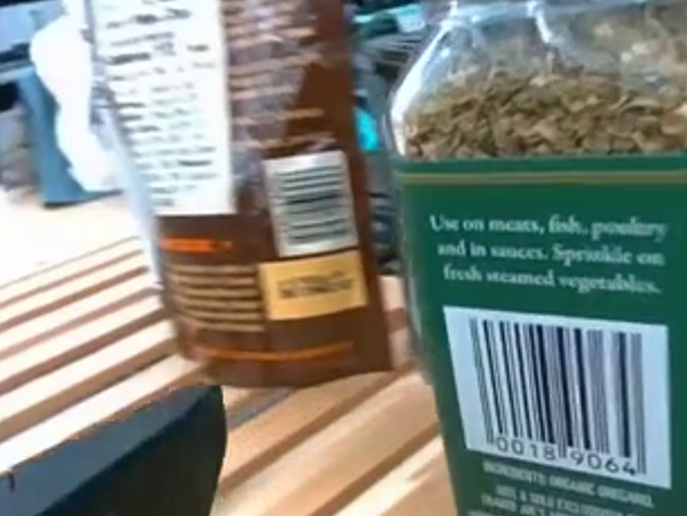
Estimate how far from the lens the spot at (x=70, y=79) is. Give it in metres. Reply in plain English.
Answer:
Its depth is about 1.33 metres.
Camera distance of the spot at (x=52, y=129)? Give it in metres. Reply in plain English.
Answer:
Looks like 1.41 metres.
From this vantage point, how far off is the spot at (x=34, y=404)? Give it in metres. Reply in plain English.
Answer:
Around 0.22 metres.
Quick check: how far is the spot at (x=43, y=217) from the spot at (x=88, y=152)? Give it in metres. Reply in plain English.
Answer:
Looks like 0.14 metres.
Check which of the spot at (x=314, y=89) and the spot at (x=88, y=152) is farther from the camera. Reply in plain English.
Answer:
The farther one is the spot at (x=88, y=152).
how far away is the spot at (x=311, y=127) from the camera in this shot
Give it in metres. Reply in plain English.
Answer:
It's roughly 0.17 metres from the lens.
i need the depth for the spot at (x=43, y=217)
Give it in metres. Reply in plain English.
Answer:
The camera is 1.32 metres from the spot at (x=43, y=217).
